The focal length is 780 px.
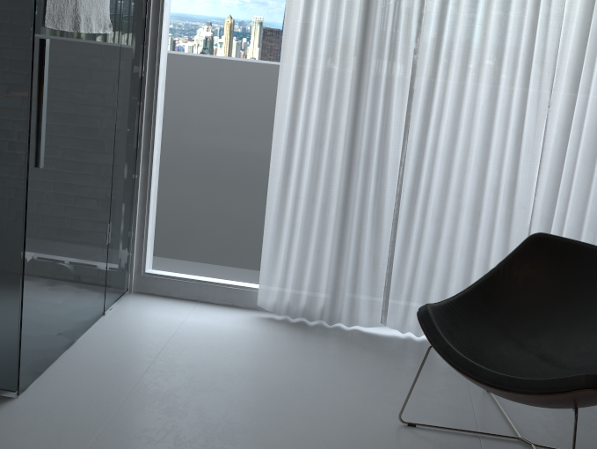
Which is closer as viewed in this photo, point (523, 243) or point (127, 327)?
point (523, 243)

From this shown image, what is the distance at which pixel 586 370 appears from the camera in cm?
276

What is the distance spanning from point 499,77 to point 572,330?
1150 mm

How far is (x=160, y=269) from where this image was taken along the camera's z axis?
3983 millimetres

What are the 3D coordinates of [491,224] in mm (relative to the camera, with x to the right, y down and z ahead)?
(882, -4, 3584)

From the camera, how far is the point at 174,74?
374 cm

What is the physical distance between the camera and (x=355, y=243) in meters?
3.69

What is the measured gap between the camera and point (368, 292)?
3.73 meters

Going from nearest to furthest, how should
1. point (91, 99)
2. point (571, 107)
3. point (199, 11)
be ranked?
point (91, 99) < point (571, 107) < point (199, 11)

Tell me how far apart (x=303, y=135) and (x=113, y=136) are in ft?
2.83

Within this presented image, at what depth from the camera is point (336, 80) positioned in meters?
3.55

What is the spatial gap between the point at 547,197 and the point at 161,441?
2.01m

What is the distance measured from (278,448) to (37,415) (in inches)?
32.9

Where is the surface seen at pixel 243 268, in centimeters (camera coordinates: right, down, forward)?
(-27, 22, 393)

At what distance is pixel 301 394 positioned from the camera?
3.07 m

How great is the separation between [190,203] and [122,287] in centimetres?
53

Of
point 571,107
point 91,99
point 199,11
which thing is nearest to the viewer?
point 91,99

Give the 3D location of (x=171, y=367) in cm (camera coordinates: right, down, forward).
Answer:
(-51, 57, 318)

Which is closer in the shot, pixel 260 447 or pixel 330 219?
pixel 260 447

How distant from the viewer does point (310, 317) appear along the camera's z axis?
149 inches

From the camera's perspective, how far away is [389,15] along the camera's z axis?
3461mm

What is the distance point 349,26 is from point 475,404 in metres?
1.69
